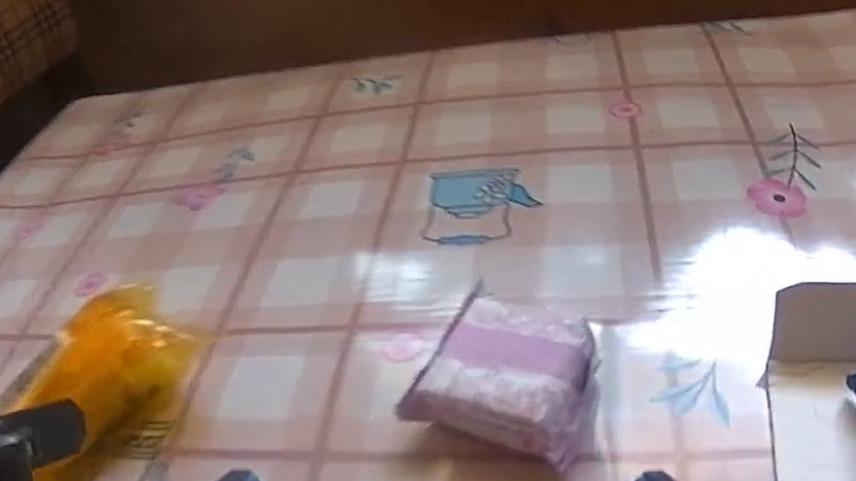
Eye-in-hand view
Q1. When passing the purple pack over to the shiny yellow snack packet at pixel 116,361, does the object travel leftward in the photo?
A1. yes

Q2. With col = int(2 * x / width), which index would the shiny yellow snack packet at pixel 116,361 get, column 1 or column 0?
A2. column 0

